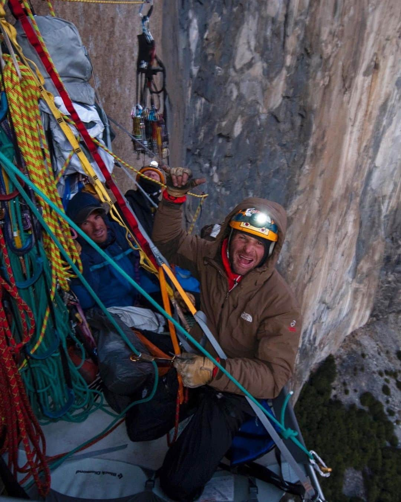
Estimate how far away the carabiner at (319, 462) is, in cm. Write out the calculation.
Endpoints: (308, 452), (330, 475)
Physical size ≈ 14.5 cm
Apparent size = √((330 - 308)² + (475 - 452)²) = 32 px
Focal length ≈ 360 px
Distance from the camera = focal length × physical size / apparent size = 360 × 14.5 / 32 = 163.1 cm
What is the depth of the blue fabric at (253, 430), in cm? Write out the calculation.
Endpoints: (272, 410), (230, 462)
Physical size ≈ 34.0 cm
Apparent size = √((272 - 230)² + (462 - 410)²) = 67 px
Distance from the camera = focal length × physical size / apparent size = 360 × 34.0 / 67 = 182.7 cm
